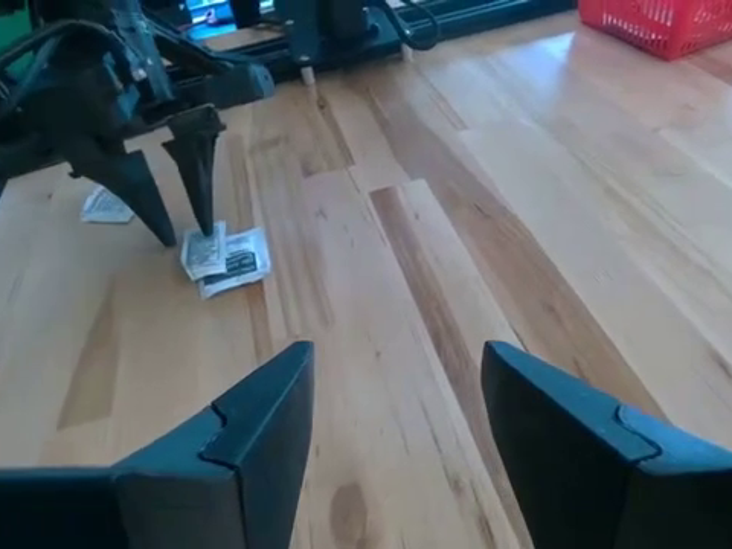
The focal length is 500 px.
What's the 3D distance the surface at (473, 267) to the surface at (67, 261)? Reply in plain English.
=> In the real scene, the surface at (473, 267) and the surface at (67, 261) are separated by 0.295m, point to point.
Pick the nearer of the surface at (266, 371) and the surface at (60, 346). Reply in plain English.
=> Of the surface at (266, 371) and the surface at (60, 346), nearest the camera position is the surface at (266, 371).
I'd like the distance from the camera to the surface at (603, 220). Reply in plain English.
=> The distance between the lens and the surface at (603, 220) is 0.319m.
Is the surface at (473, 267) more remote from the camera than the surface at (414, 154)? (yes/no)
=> no
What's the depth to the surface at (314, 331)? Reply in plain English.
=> Relative to the camera, the surface at (314, 331) sits at a depth of 0.290m.
